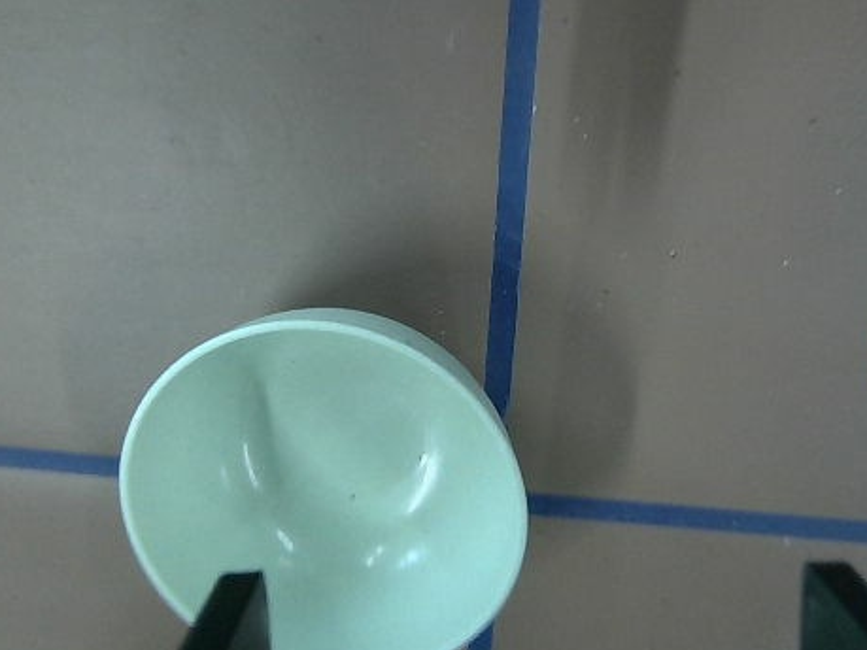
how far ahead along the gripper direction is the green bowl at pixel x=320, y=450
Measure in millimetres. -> The gripper's remaining advance to be level with the green bowl at pixel x=320, y=450 is 169 millimetres.
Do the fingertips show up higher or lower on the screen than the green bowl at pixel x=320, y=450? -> The fingertips are lower in the image.
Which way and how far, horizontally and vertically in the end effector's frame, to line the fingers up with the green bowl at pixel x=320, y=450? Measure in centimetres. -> The alignment correction needed for the green bowl at pixel x=320, y=450 in gripper coordinates is 6.8 centimetres to the left and 2.7 centimetres down.
